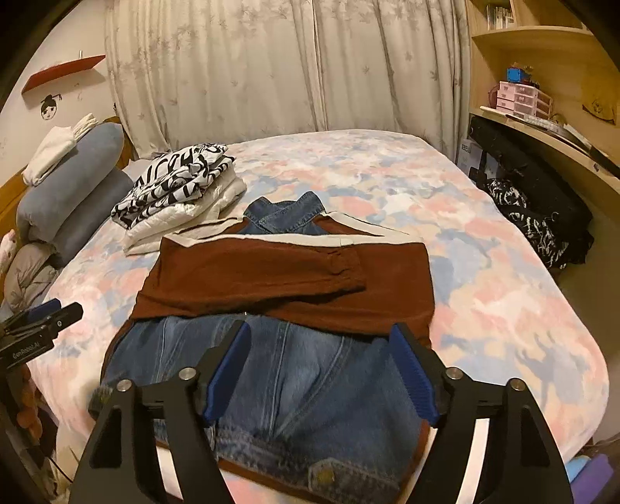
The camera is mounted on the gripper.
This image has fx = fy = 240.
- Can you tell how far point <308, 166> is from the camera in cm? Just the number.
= 87.8
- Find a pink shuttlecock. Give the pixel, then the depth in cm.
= not in view
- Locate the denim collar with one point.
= <285, 215>
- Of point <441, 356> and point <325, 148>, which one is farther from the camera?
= point <325, 148>
